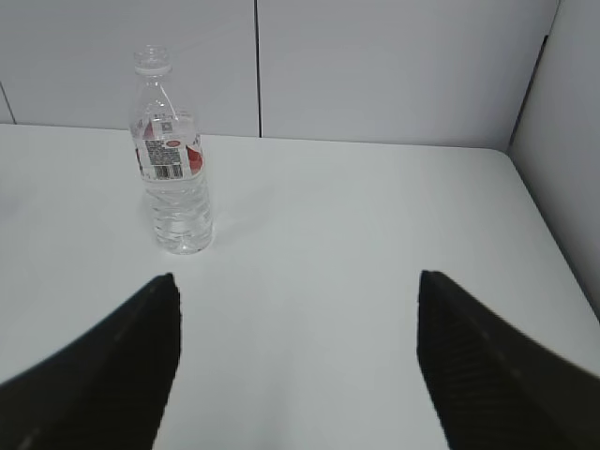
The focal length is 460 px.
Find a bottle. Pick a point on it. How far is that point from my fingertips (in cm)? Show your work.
Where the fingertips would meet: pixel (297, 304), depth ≈ 12.1 cm
Bottle: pixel (165, 135), depth ≈ 43.3 cm
Ahead = object depth - fingertip depth = 43.3 - 12.1 = 31.2 cm
Right of the fingertips ≈ -12.7 cm
Down from the fingertips ≈ -9.3 cm
Distance = sqrt(ahead^2 + right^2 + down^2) = sqrt(31.2^2 + (-12.7)^2 + (-9.3)^2) = 34.9 cm
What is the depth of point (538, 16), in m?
0.610
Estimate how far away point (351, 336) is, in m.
0.437
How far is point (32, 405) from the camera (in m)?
0.067
